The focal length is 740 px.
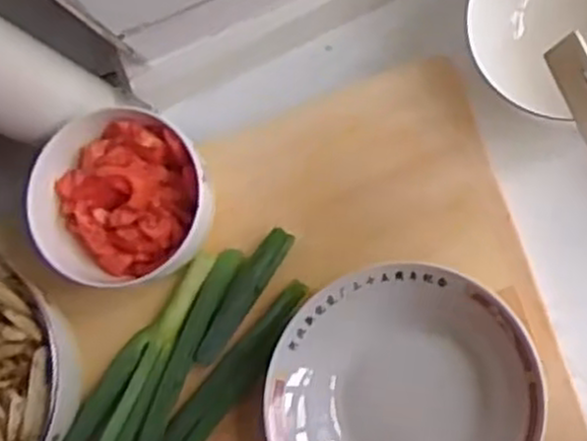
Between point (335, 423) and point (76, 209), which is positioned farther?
point (76, 209)

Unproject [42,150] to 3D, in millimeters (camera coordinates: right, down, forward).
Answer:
(-173, -49, 604)

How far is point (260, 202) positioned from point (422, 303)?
0.160m

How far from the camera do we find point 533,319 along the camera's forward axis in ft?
1.732

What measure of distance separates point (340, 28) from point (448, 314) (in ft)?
0.896

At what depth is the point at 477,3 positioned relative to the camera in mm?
541

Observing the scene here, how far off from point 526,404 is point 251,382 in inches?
8.36

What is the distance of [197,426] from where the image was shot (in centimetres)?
59.2

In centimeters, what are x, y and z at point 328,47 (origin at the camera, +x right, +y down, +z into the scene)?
(3.3, -14.7, 65.6)

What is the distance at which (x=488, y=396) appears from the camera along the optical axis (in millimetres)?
503

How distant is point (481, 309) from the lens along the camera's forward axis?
1.663ft

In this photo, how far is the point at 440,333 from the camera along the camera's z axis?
522 millimetres

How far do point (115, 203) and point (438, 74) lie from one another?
0.262 metres

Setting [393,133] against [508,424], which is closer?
[508,424]

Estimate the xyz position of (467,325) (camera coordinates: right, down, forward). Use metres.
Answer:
(0.122, 0.074, 0.512)

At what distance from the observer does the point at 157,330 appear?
609mm

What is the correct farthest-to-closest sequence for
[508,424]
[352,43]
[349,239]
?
[352,43] > [349,239] > [508,424]

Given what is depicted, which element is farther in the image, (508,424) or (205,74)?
(205,74)

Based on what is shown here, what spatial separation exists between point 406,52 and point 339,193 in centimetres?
14.7

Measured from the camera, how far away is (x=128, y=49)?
638 mm

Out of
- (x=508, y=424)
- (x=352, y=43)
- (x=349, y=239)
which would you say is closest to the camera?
(x=508, y=424)

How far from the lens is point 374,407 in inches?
21.07

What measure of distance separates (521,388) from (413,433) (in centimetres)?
8.6
